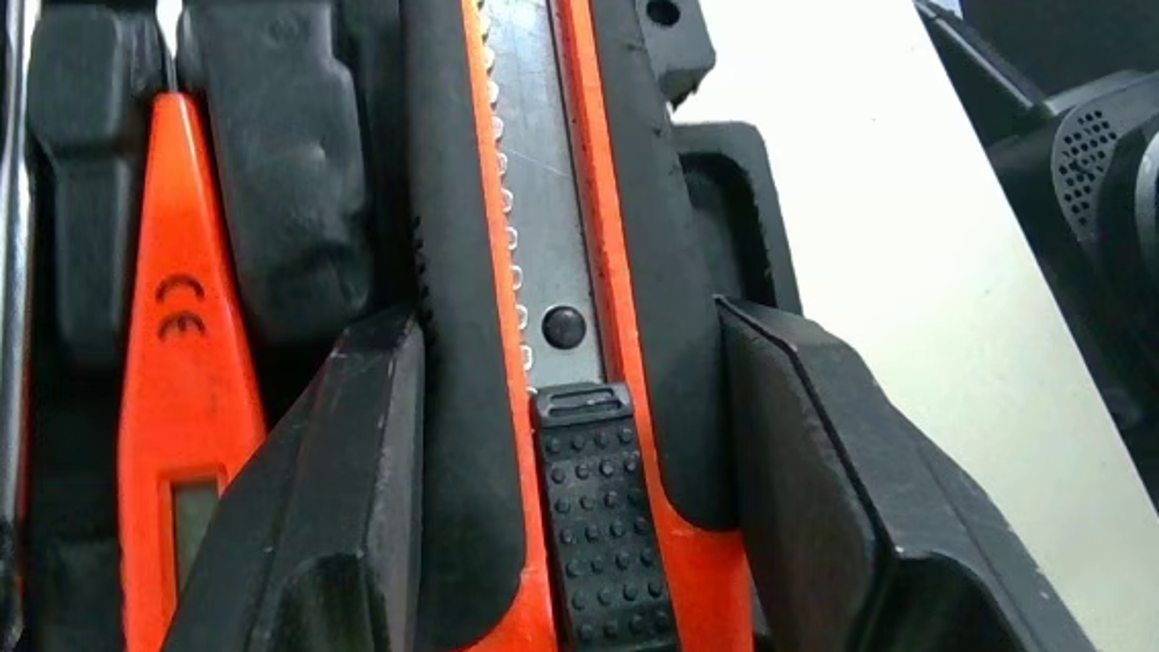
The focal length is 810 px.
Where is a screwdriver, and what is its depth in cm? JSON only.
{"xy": [193, 415], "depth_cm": 9.2}
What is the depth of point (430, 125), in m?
0.106
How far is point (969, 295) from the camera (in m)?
0.124
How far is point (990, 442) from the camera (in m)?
0.116
